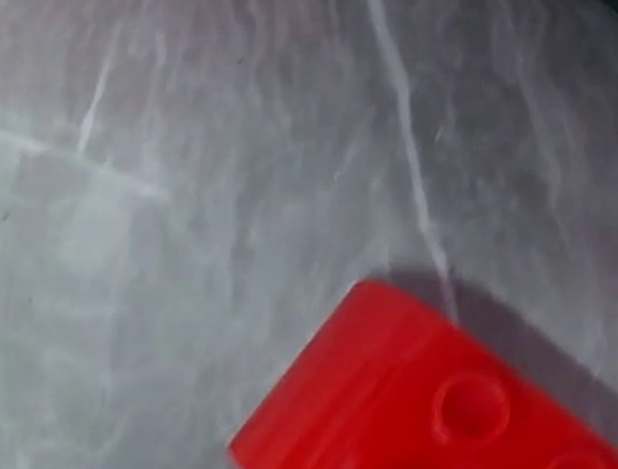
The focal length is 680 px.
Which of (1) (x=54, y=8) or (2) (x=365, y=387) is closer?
(2) (x=365, y=387)

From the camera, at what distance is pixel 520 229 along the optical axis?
106 mm

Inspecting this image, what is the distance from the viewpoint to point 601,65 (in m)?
0.114

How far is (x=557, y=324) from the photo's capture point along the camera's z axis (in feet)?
0.330

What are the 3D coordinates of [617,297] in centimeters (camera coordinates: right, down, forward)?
(4.9, 0.9, 10.1)

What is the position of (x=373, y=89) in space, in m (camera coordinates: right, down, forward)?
(0.011, -0.025, 0.116)

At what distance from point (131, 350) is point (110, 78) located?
0.052m

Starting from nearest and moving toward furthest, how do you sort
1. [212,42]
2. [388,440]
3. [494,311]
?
[388,440], [494,311], [212,42]

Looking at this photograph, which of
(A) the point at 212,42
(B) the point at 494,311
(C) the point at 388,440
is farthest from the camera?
(A) the point at 212,42

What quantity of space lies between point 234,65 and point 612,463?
0.295 ft

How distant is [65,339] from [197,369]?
2.4 cm

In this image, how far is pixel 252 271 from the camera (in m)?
0.108

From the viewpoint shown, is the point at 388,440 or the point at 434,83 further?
the point at 434,83

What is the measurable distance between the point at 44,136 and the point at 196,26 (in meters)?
0.035

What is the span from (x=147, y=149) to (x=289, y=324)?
0.132 ft

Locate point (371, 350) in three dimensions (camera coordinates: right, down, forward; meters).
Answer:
(0.008, 0.015, 0.085)

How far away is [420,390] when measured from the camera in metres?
0.079

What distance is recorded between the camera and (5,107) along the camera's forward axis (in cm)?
12.4

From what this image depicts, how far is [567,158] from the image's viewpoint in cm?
10.9

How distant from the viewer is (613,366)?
9.8 centimetres

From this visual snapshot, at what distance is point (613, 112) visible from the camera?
0.111 metres

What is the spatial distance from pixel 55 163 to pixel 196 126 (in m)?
0.027

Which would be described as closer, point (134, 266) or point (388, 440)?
point (388, 440)
